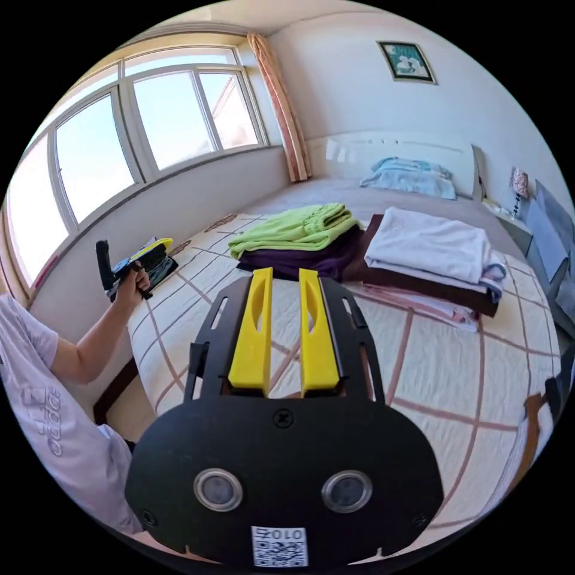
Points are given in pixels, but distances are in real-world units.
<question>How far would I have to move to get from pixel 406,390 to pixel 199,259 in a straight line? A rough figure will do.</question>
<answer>About 0.92 m.</answer>
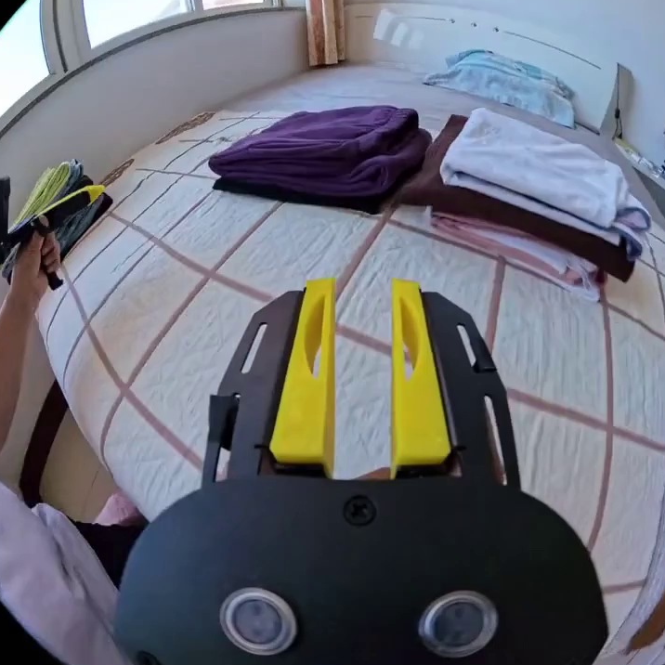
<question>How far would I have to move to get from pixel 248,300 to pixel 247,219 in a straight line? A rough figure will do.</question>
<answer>About 0.18 m.</answer>
